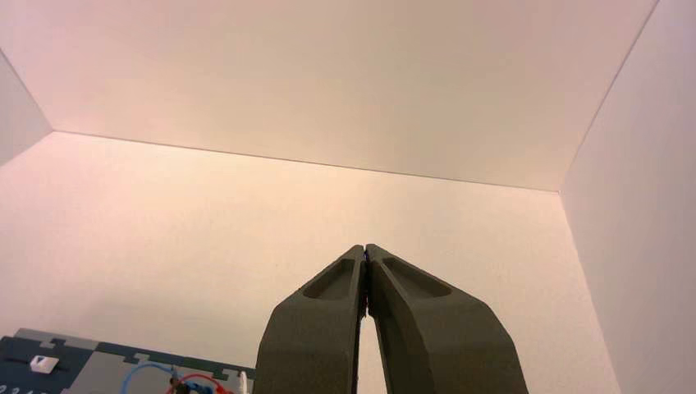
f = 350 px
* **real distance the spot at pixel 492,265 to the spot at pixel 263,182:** 43.4 centimeters
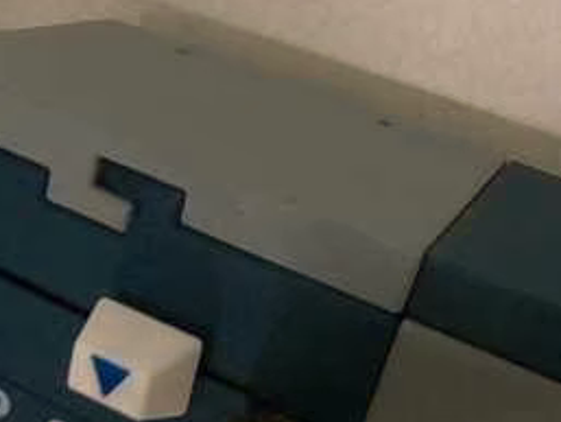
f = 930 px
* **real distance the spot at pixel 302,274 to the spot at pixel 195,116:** 4.3 centimeters
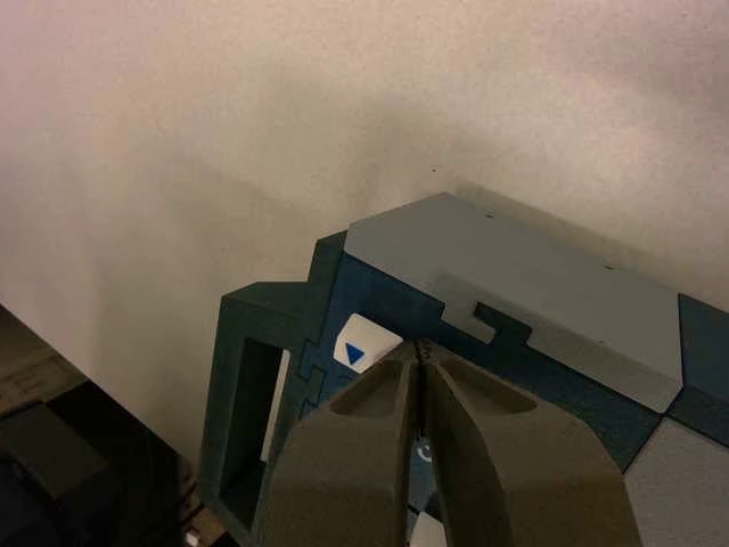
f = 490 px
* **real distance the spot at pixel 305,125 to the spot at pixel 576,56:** 13.4 centimeters
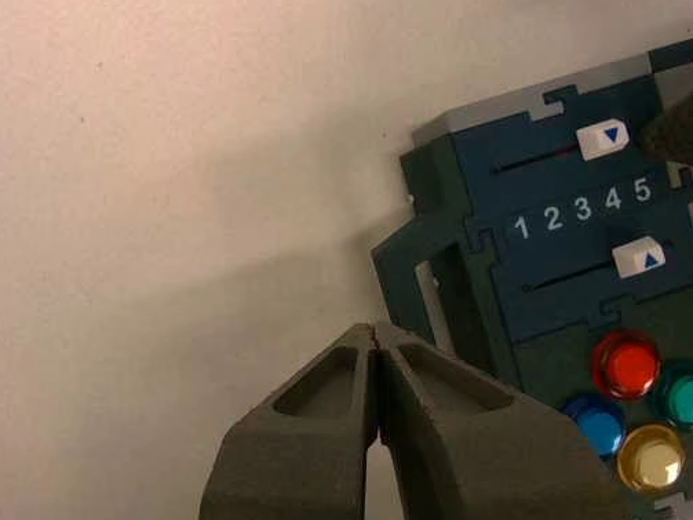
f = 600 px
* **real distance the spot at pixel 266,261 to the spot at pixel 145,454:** 13.4 centimeters
